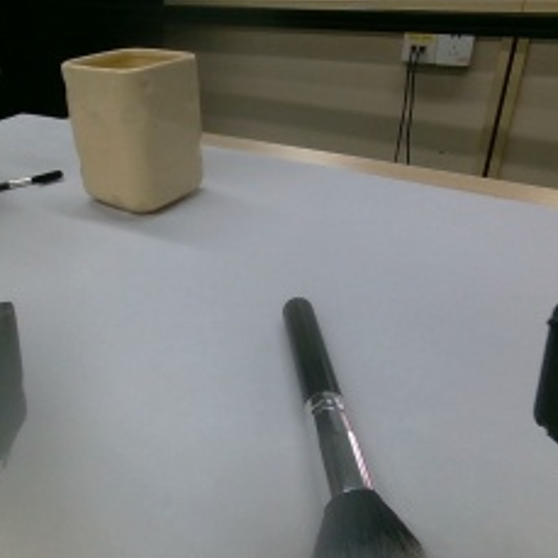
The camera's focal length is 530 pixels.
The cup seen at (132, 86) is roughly 4 inches across.
